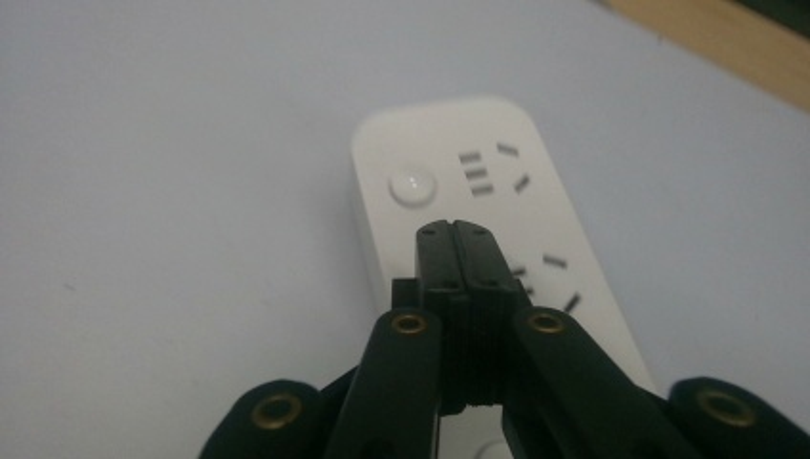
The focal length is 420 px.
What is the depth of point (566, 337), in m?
0.07
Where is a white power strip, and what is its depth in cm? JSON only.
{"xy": [453, 161], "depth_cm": 13.8}
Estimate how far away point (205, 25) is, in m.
0.19
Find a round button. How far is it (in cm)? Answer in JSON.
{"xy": [411, 182], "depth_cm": 13.1}
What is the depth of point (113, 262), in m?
0.14
